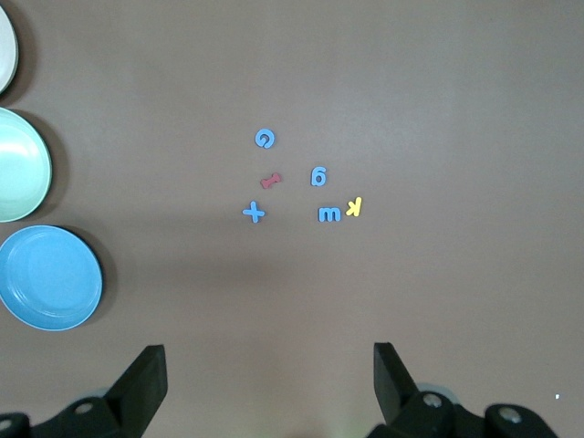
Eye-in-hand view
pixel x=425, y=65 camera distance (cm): 57.5
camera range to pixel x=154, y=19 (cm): 57.9
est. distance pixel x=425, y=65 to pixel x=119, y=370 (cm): 78.6
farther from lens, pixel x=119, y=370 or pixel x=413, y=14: pixel x=119, y=370
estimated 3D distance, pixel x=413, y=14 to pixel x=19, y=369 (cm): 97.2
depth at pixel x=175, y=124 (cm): 60.5
